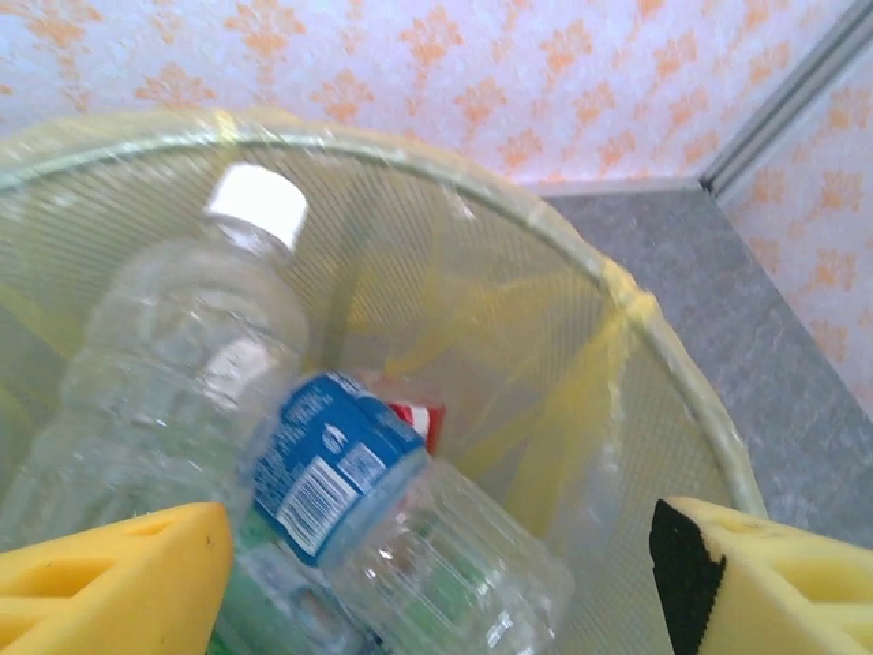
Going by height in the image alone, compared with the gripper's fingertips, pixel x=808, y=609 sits lower.
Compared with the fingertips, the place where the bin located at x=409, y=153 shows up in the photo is higher.
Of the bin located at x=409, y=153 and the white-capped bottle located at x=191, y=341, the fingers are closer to the white-capped bottle.
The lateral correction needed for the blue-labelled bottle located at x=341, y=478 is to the left.
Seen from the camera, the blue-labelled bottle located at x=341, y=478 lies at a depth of 180 mm.
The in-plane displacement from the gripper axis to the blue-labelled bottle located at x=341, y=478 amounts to 32 mm left and 52 mm down.
